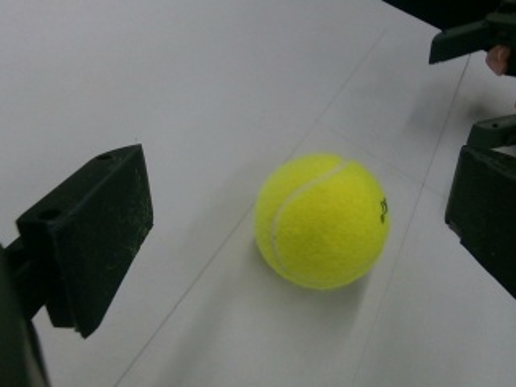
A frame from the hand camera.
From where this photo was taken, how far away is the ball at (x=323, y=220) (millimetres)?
roughly 144 mm
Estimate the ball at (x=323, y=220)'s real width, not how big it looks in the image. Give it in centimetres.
roughly 6.1 cm
